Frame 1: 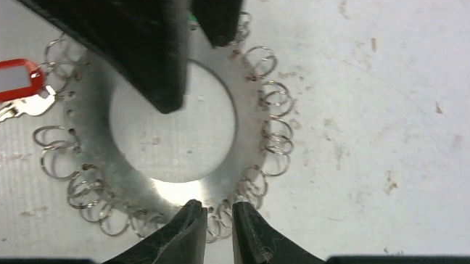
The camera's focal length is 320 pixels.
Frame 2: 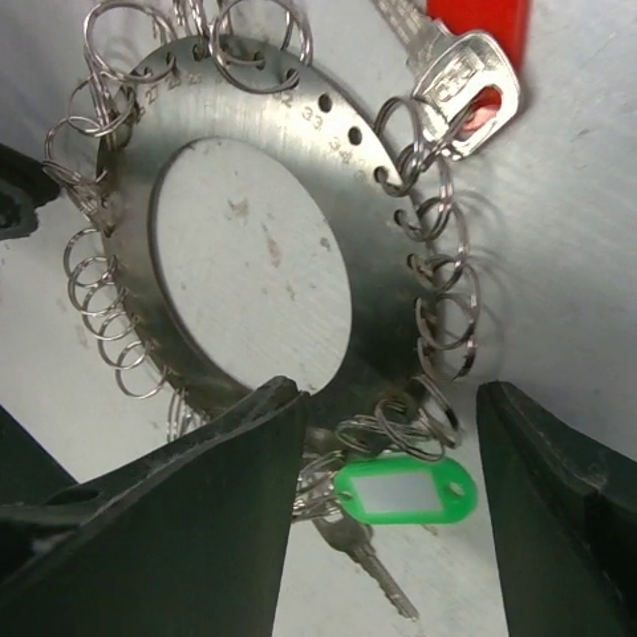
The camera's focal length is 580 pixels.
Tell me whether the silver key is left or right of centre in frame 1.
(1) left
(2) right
1
